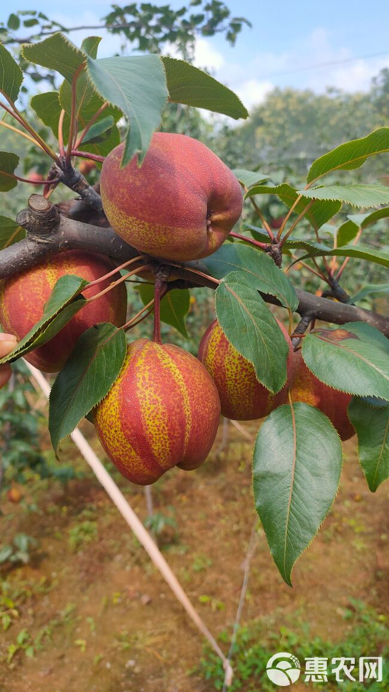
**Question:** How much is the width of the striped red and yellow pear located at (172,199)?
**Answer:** 7.0 cm

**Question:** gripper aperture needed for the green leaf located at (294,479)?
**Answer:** 4.9 cm

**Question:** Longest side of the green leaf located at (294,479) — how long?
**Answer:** 10.2 cm

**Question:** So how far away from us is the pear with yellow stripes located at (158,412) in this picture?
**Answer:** 33.2 cm

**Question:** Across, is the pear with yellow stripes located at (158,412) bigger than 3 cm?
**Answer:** yes

